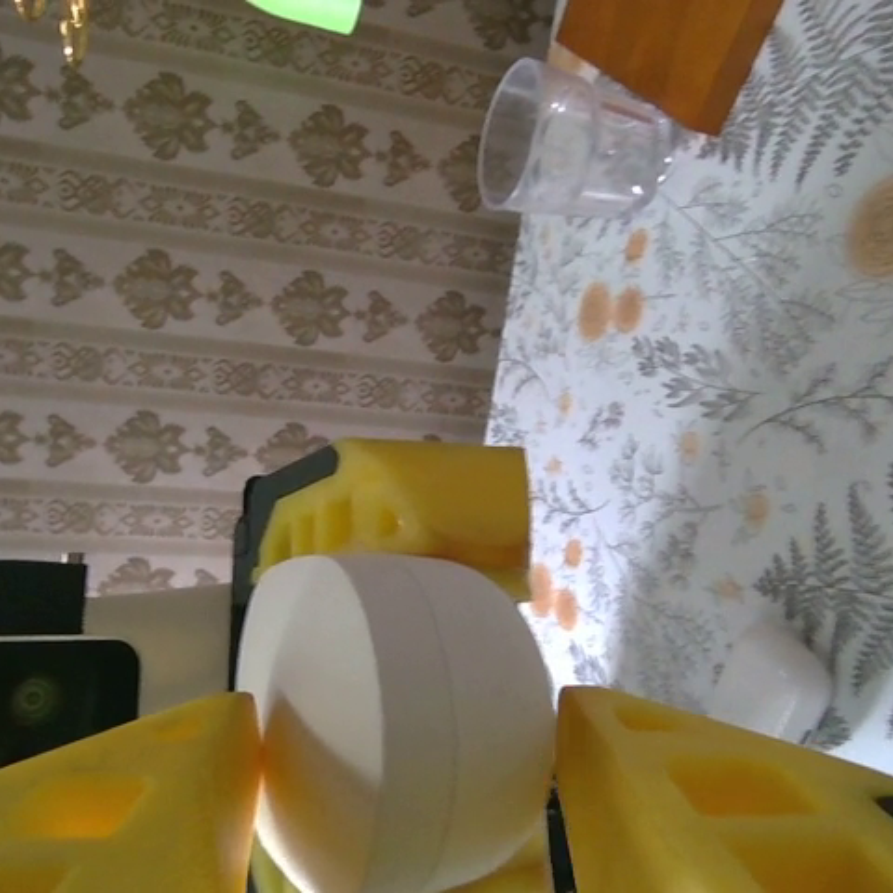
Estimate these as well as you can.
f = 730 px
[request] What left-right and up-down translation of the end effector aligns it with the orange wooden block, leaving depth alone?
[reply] Lining up the fingers on the orange wooden block means moving them 15.4 centimeters to the right and 9.9 centimeters up.
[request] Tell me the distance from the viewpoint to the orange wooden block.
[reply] The photo places the orange wooden block at a depth of 38.7 centimeters.
